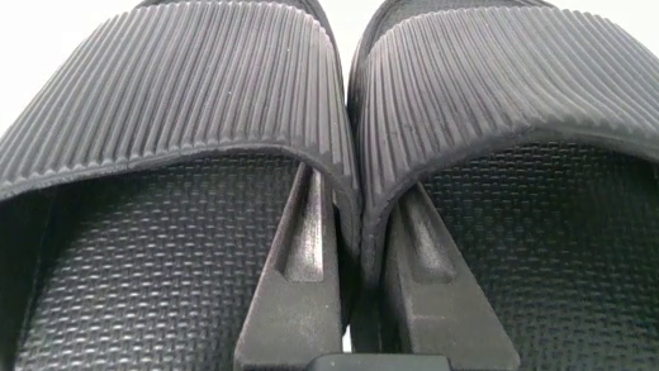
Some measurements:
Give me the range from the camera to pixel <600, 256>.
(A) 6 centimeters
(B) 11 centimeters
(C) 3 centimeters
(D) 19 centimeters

(B)

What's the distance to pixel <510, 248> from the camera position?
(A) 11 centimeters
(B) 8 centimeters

(A)

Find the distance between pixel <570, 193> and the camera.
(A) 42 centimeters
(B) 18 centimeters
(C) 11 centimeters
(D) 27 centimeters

(C)

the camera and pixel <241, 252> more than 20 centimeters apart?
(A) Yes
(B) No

(B)

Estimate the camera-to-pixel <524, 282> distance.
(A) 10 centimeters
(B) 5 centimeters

(A)

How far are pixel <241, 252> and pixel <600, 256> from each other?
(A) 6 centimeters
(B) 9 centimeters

(B)

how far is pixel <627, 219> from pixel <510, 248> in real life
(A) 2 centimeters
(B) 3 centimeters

(B)

